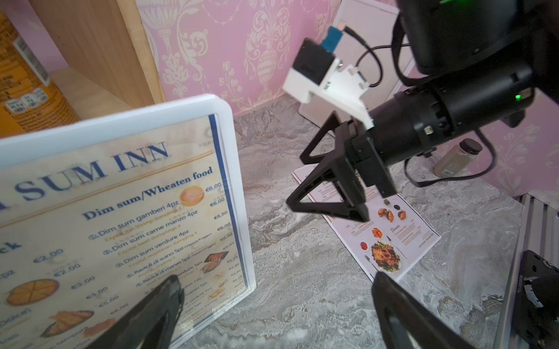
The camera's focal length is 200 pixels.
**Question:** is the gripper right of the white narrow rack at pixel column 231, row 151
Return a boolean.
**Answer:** true

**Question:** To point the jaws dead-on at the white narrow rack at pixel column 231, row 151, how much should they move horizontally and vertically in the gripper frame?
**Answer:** Left 1.5in / up 1.2in.

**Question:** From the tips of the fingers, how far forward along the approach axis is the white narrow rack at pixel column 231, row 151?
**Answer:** Approximately 3.4in.

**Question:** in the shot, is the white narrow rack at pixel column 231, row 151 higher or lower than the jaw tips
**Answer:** Higher.

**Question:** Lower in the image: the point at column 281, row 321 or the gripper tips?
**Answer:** The point at column 281, row 321.

